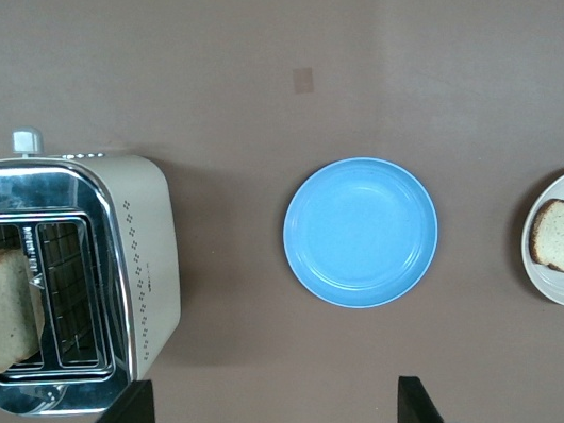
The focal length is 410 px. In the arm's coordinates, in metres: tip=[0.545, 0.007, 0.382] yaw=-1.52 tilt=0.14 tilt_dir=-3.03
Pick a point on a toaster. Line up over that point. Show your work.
Toaster: pixel (89, 217)
Spot straight below the gripper: (293, 215)
Gap right in the image ~ -0.173 m
Gap up in the image ~ 0.035 m
Image right, in the arm's axes = (cos(yaw), sin(yaw)) = (cos(-1.52), sin(-1.52)) = (0.051, -0.999)
Image up, in the arm's axes = (-sin(yaw), cos(yaw)) = (0.999, 0.051)
Move = gap right * image right + gap up * image up = -0.173 * (0.051, -0.999) + 0.035 * (0.999, 0.051) = (0.026, 0.175) m
New position = tip + move = (0.545, 0.007) + (0.026, 0.175) = (0.571, 0.182) m
Length of the move = sqrt(0.026**2 + 0.175**2) = 0.177 m
Lined up to begin with (within 0.02 m)? 0.177 >= 0.02, so no
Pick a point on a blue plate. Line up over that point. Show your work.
Blue plate: pixel (361, 224)
Spot straight below the gripper: (293, 215)
Gap right in the image ~ 0.088 m
Gap up in the image ~ -0.017 m
Image right, in the arm's axes = (cos(yaw), sin(yaw)) = (cos(-1.52), sin(-1.52)) = (0.051, -0.999)
Image up, in the arm's axes = (-sin(yaw), cos(yaw)) = (0.999, 0.051)
Move = gap right * image right + gap up * image up = 0.088 * (0.051, -0.999) + (-0.017) * (0.999, 0.051) = (-0.012, -0.089) m
New position = tip + move = (0.545, 0.007) + (-0.012, -0.089) = (0.533, -0.082) m
Length of the move = sqrt((-0.012)**2 + (-0.089)**2) = 0.090 m
Lined up to begin with (within 0.02 m)? 0.090 >= 0.02, so no
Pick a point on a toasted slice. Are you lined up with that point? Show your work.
Toasted slice: pixel (1, 311)
Spot straight below the gripper: (293, 215)
Gap right in the image ~ -0.254 m
Gap up in the image ~ -0.044 m
Image right, in the arm's axes = (cos(yaw), sin(yaw)) = (cos(-1.52), sin(-1.52)) = (0.051, -0.999)
Image up, in the arm's axes = (-sin(yaw), cos(yaw)) = (0.999, 0.051)
Move = gap right * image right + gap up * image up = -0.254 * (0.051, -0.999) + (-0.044) * (0.999, 0.051) = (-0.057, 0.252) m
New position = tip + move = (0.545, 0.007) + (-0.057, 0.252) = (0.488, 0.259) m
Length of the move = sqrt((-0.057)**2 + 0.252**2) = 0.258 m
Lined up (within 0.02 m)? 0.258 >= 0.02, so no
